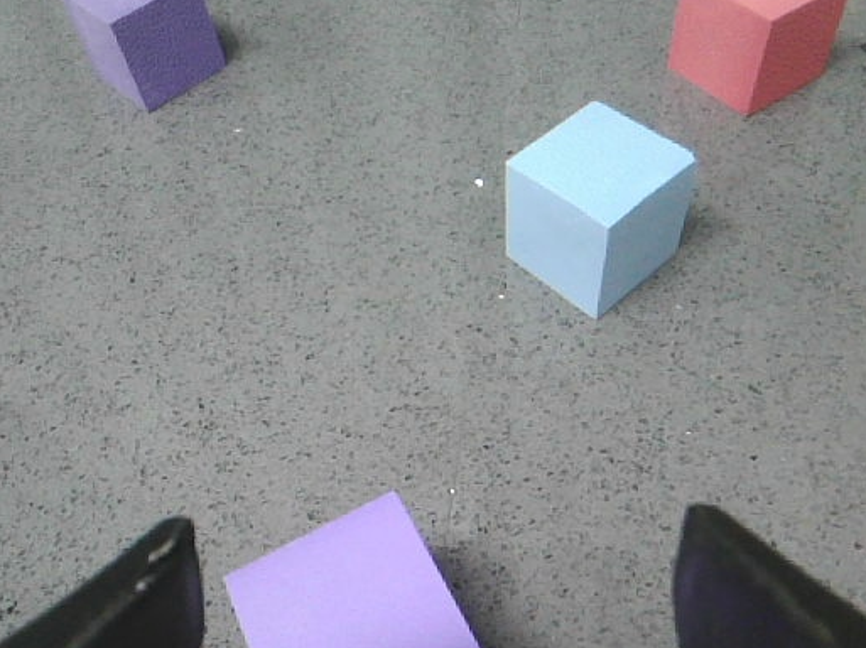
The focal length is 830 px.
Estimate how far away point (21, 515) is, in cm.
35.0
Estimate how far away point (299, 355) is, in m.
0.39
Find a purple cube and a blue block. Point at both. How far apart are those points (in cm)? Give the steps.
Purple cube: at (362, 643), depth: about 24.9 cm
Blue block: at (601, 188), depth: about 35.5 cm
Gap across the image: about 18.2 cm
Depth gap = 35.5 - 24.9 = 10.6 cm
Straight-line distance = sqrt(gap across the image^2 + depth gap^2) = sqrt(18.2^2 + 10.6^2) = 21.1 cm
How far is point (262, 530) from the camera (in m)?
0.34
